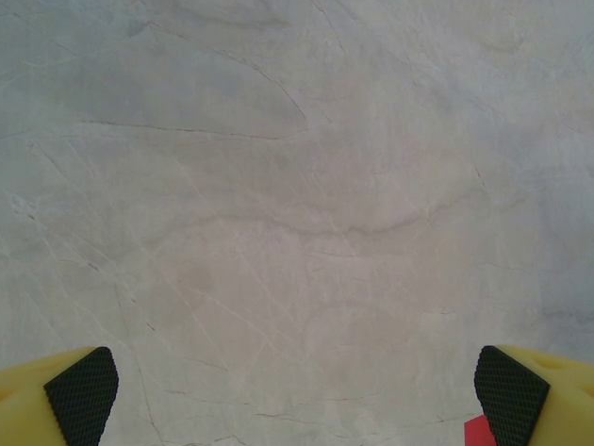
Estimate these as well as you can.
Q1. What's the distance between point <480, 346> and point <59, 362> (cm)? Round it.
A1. about 31 centimeters

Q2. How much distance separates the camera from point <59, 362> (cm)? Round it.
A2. about 8 centimeters

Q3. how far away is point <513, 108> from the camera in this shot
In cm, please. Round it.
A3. about 32 centimeters

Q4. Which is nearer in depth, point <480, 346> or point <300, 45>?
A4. point <300, 45>

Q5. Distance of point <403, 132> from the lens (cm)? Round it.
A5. about 26 centimeters

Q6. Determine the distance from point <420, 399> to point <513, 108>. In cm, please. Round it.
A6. about 25 centimeters

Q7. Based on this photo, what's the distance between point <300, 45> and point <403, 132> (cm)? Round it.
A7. about 9 centimeters

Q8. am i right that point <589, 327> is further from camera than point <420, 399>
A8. yes

